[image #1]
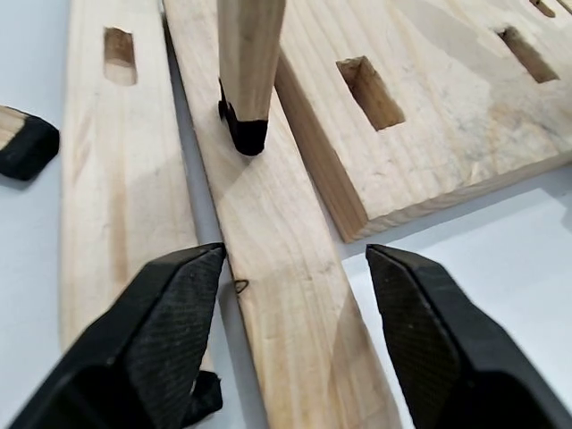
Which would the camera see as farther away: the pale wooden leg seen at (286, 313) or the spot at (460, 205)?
Probably the spot at (460, 205).
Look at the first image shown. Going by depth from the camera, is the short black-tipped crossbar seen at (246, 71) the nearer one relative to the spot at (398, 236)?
Yes.
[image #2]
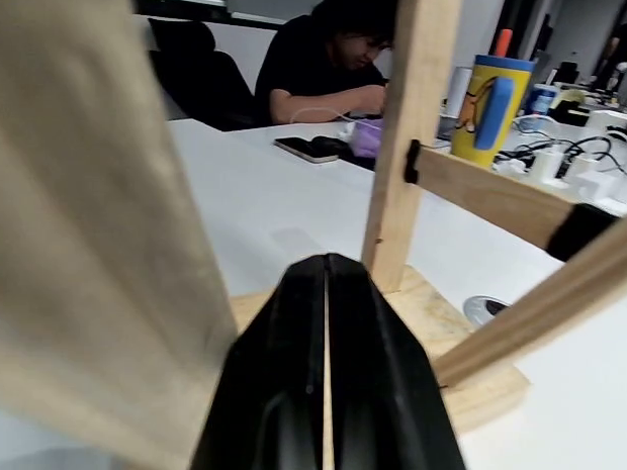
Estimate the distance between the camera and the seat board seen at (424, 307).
0.240 m from the camera.
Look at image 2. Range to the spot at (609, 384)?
About 0.228 m.
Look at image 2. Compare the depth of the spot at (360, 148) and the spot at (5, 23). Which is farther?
The spot at (360, 148) lies farther out.
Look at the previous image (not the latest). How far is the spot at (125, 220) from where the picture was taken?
Maybe 0.098 m.
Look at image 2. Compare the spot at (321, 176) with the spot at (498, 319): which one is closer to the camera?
The spot at (498, 319) is nearer the lens.
